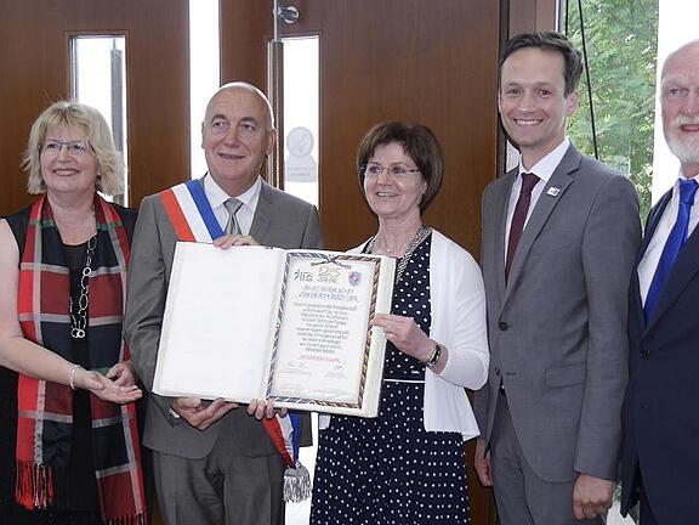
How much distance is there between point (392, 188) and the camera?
7.33 feet

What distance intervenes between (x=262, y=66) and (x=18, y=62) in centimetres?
102

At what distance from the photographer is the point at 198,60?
319 cm

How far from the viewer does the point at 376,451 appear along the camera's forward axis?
211cm

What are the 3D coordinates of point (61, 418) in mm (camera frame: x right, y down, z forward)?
(-849, 460, 2282)

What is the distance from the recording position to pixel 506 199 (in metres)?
2.26

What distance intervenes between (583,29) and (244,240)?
163cm

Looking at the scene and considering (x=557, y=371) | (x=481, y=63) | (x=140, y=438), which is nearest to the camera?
(x=557, y=371)

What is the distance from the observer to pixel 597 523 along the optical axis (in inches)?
81.8

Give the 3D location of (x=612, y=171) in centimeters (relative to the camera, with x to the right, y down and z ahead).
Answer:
(68, -23, 207)

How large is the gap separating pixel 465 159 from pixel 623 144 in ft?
2.10

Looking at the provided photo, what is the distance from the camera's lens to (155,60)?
3184 mm

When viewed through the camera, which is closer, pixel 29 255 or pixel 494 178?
pixel 29 255

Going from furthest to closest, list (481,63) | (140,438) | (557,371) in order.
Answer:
(481,63) > (140,438) > (557,371)

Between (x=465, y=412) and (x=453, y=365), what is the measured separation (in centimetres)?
18

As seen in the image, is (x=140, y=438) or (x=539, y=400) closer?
(x=539, y=400)

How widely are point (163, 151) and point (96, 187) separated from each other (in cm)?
79

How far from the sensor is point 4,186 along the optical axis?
10.7 ft

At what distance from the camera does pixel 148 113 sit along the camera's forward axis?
126 inches

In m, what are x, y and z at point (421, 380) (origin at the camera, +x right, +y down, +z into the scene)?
(0.19, 0.32, 2.13)

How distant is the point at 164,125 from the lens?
10.5 ft

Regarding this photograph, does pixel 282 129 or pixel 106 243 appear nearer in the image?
pixel 106 243

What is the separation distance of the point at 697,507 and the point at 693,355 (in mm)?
339
